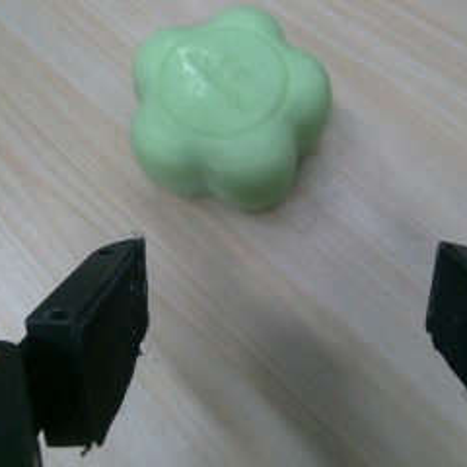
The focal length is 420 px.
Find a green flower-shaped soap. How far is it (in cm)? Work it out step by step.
Pixel: (230, 88)
Opposite edges: (141, 105), (328, 111)
Span in pixels = sqrt((328 - 141)^2 + (111 - 105)^2) = 187 px
Physical span ≈ 5.7 cm
Distance from the camera = focal length * physical span / span in pixels = 420 * 5.7 / 187 = 12.8 cm
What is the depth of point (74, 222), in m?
0.153
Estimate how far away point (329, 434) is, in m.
0.132
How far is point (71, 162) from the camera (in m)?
0.160
